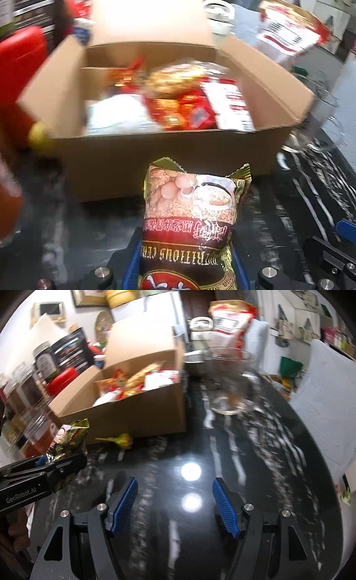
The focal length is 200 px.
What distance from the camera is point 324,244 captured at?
0.360 ft

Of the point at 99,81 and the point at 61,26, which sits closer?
the point at 99,81

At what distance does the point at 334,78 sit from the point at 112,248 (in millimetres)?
2325

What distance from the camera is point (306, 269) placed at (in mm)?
156

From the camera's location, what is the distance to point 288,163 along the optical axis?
0.898 ft

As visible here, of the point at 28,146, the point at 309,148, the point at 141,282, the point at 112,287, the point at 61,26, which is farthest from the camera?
the point at 309,148

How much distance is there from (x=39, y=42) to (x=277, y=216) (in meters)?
0.353

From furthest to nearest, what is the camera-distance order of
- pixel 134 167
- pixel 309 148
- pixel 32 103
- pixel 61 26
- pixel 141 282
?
pixel 309 148, pixel 61 26, pixel 134 167, pixel 32 103, pixel 141 282

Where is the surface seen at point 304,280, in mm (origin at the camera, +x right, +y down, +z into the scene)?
(135, 136, 146)

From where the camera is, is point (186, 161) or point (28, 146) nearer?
point (186, 161)

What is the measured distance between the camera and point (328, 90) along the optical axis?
159.6 cm

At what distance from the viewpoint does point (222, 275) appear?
0.078 meters

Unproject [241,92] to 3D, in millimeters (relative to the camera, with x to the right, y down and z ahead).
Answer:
(97, -84, 298)

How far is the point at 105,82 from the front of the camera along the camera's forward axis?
246 millimetres

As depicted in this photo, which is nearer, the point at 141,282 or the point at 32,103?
the point at 141,282

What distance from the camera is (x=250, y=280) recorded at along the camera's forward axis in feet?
0.209

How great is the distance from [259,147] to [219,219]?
0.126 m

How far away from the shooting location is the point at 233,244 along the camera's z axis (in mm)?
89

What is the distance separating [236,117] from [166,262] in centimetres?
21.1

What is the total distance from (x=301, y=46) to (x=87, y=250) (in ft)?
1.583

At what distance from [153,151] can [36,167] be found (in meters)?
0.167

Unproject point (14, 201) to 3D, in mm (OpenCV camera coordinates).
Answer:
(-158, 44, 140)

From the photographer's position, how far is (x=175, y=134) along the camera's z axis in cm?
14.7
